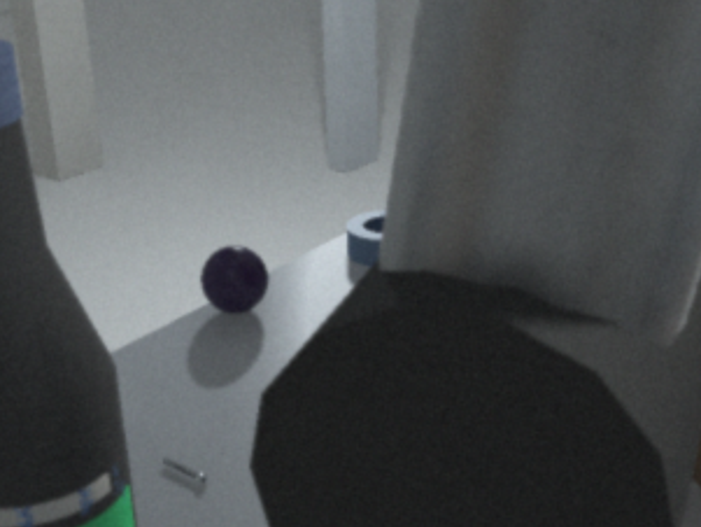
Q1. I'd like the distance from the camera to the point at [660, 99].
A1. 22.6 cm

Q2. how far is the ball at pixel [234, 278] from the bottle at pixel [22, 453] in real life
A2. 36.0 cm

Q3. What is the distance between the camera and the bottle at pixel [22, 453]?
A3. 29.1 cm

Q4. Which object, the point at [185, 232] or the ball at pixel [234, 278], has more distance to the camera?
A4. The point at [185, 232]

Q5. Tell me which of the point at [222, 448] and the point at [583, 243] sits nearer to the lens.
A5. The point at [583, 243]

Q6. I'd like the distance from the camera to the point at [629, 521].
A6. 23.7 cm

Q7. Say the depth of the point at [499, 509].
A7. 24.7 cm

